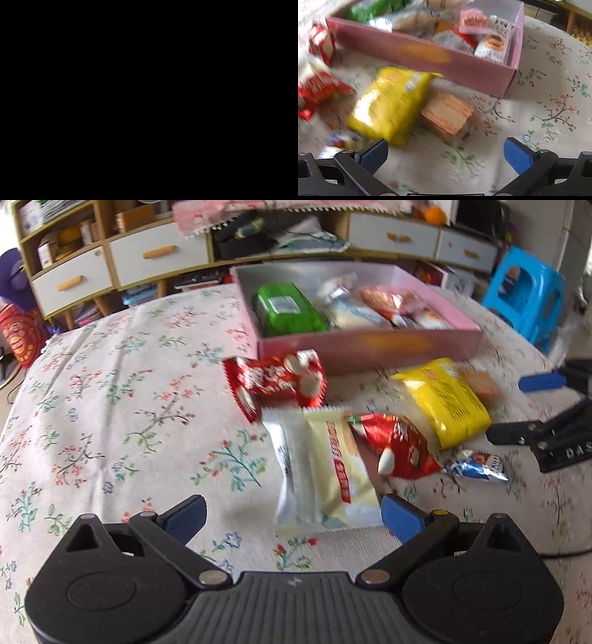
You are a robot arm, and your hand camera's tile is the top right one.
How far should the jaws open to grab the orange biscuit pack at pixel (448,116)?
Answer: Roughly 4.6 centimeters.
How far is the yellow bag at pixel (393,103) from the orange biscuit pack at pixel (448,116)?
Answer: Roughly 4.8 centimeters.
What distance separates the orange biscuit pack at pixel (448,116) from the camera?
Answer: Roughly 16.9 centimeters.
